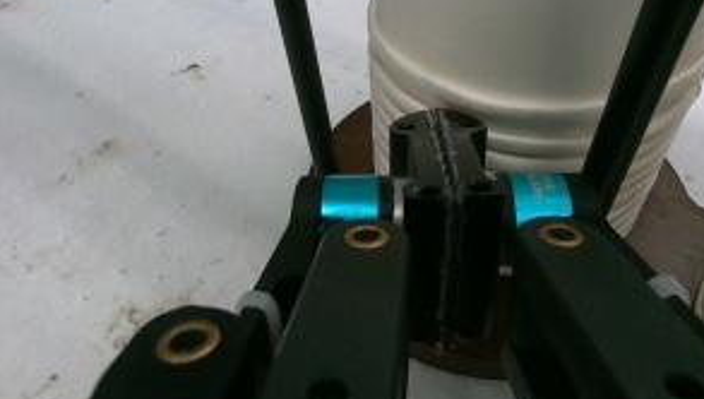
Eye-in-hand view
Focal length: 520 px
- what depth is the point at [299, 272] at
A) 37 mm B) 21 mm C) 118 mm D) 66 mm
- D
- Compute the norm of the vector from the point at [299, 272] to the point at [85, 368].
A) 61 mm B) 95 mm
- B
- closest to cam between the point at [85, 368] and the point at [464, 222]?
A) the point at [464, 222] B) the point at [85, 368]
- A
